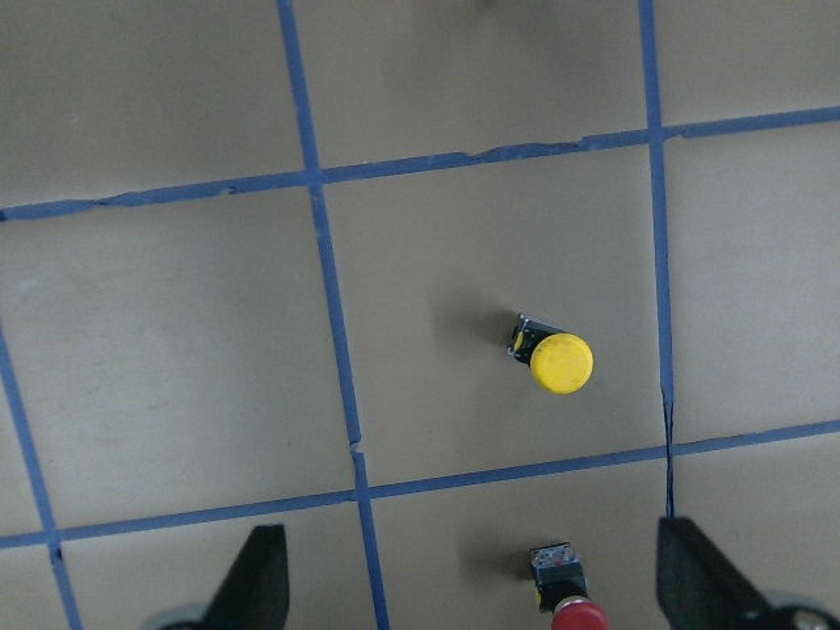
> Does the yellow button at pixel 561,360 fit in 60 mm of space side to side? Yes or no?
yes
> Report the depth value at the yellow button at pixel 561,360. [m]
0.37 m
